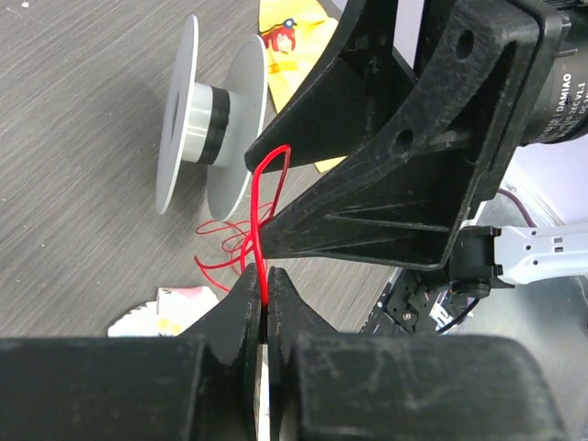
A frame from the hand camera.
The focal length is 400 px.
The surface at (71,94) is how far from the camera? Use cm. Number only. Answer: 45.8
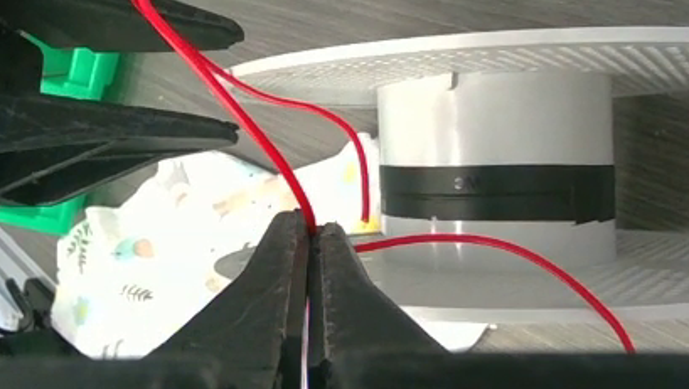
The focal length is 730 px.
The surface at (78,250) is how far from the camera? Use cm. Number only. Answer: 64.1
